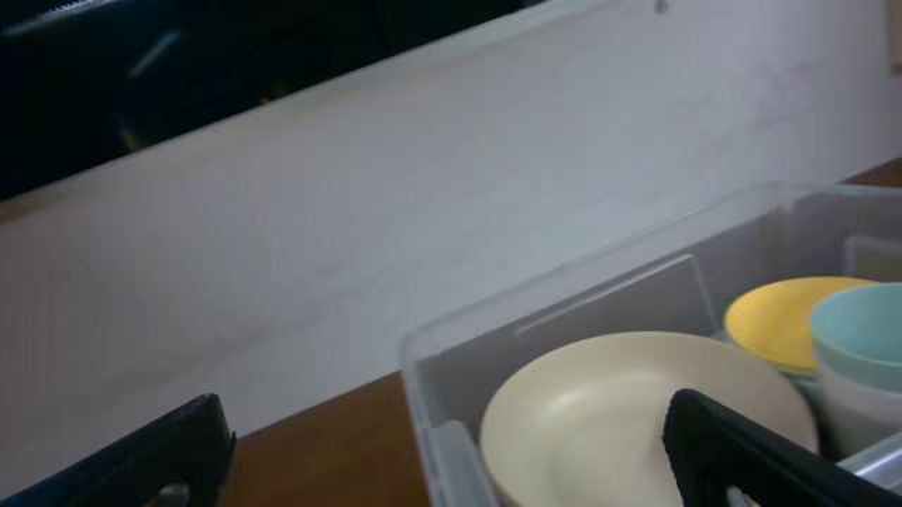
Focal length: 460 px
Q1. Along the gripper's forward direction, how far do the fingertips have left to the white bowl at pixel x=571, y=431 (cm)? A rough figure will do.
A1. 20 centimetres

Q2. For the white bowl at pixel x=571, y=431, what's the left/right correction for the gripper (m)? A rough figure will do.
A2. Right: 0.10 metres

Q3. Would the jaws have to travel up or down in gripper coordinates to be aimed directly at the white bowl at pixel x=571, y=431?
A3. Down

